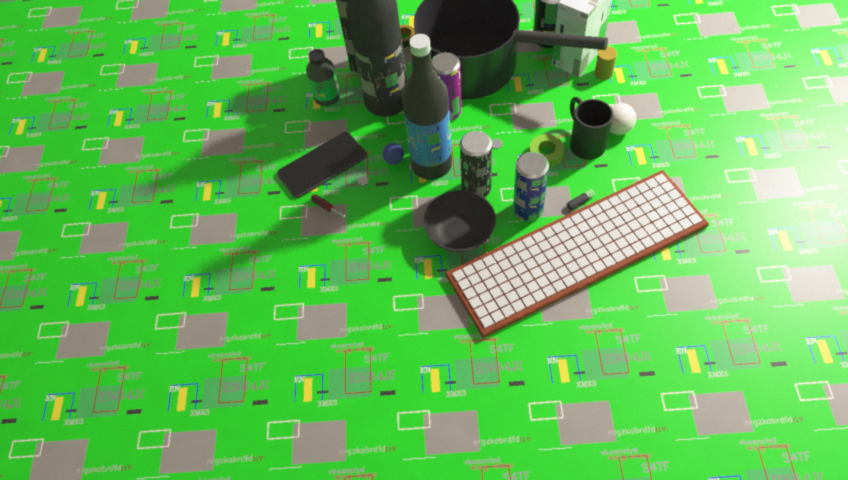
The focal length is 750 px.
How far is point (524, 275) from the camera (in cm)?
122.1
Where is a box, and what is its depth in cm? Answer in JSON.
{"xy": [579, 24], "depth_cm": 135.6}
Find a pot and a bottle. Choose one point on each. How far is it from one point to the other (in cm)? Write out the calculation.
Pot: at (484, 35), depth ≈ 153.2 cm
Bottle: at (426, 115), depth ≈ 120.5 cm
Gap in the image plane ≈ 25.0 cm
Depth gap = 153.2 - 120.5 = 32.7 cm
Total distance = √(gap in the image plane² + depth gap²) = √(25.0² + 32.7²) = 41.2 cm
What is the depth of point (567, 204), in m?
1.297
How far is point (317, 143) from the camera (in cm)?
141.8
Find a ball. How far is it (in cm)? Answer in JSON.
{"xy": [622, 119], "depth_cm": 133.5}
